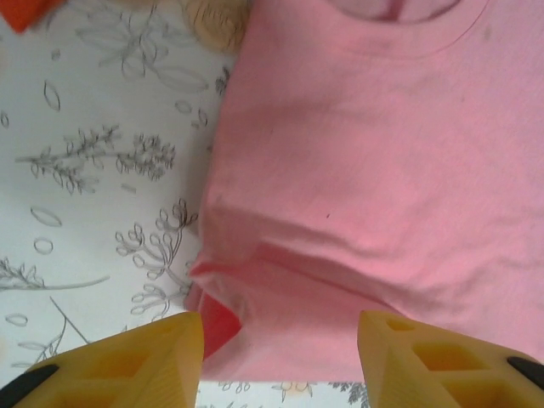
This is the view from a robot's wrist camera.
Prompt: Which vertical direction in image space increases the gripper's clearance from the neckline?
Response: Down

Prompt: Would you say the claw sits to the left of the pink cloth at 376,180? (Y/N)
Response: Y

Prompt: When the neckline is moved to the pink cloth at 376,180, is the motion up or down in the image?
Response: Down

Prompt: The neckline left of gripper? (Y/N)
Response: N

